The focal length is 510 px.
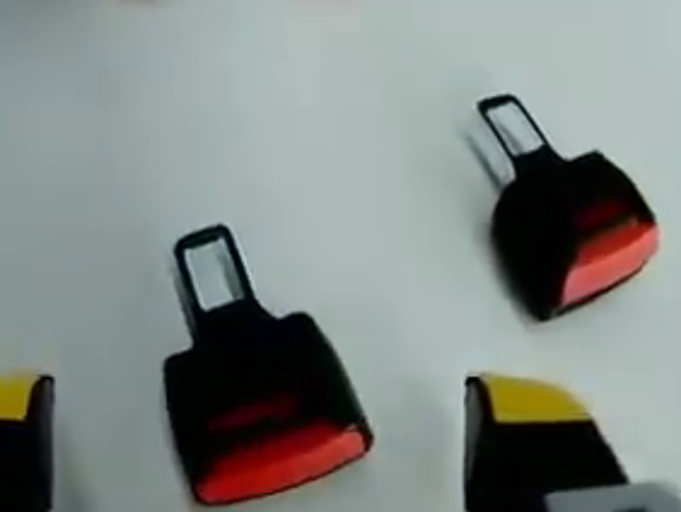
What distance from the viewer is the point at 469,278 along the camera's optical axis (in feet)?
0.566

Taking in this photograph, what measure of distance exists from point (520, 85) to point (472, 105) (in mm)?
29

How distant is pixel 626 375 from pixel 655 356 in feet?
0.050

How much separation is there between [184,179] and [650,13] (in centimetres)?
28.2

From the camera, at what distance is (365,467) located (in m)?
0.145

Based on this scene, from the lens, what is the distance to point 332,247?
0.177 meters

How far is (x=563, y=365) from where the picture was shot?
0.158m

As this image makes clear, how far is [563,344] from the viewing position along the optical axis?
0.531 feet

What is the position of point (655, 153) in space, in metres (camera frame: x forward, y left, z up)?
(0.196, -0.145, 0.037)

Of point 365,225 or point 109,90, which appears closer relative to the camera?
point 365,225

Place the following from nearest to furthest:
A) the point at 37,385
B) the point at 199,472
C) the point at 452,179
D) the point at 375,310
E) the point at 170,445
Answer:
1. the point at 37,385
2. the point at 199,472
3. the point at 170,445
4. the point at 375,310
5. the point at 452,179

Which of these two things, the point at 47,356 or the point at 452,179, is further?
the point at 452,179

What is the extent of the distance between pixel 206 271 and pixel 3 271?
8.4 cm

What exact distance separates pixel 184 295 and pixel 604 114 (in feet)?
0.636

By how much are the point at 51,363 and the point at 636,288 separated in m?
0.211

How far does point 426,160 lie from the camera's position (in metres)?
0.194

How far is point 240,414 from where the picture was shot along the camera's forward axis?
12.5 centimetres

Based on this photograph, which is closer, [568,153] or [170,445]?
[170,445]

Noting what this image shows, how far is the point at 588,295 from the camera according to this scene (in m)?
0.154

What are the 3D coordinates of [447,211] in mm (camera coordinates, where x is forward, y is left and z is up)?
(184, -40, 15)

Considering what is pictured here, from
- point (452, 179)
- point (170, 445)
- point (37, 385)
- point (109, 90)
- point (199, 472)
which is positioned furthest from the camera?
point (109, 90)

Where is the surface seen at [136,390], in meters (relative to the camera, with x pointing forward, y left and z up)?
(0.153, 0.063, -0.046)

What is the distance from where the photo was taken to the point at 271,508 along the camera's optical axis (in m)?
0.139
